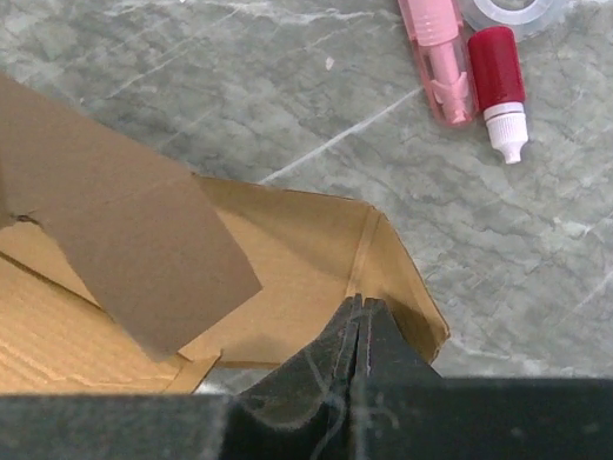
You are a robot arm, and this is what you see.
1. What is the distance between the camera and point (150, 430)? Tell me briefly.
Around 1.3 inches.
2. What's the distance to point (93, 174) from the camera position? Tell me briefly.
That's 5.4 inches.
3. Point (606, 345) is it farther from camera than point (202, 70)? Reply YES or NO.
NO
